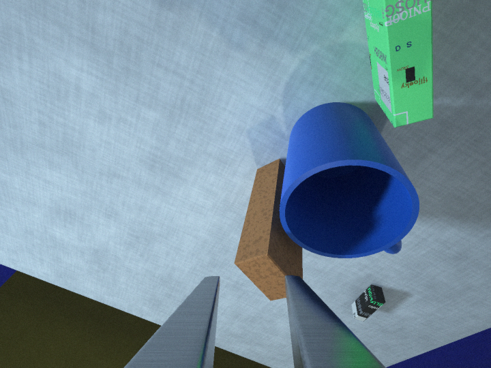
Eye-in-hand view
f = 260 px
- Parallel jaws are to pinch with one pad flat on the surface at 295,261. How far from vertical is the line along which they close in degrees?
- 90°
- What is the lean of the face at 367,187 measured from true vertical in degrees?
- 2°
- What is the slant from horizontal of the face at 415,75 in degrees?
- 0°
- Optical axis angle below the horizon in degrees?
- 53°
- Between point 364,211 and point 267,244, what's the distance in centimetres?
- 8.1 centimeters
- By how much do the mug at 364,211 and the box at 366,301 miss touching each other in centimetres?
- 14.0 centimeters
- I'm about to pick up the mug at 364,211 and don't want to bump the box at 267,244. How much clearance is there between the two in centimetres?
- 0.8 centimeters
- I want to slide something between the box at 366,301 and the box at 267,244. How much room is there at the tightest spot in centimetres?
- 16.5 centimeters
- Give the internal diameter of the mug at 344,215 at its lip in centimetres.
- 6.9 centimeters
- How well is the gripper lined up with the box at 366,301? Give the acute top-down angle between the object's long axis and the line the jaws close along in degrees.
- 75°
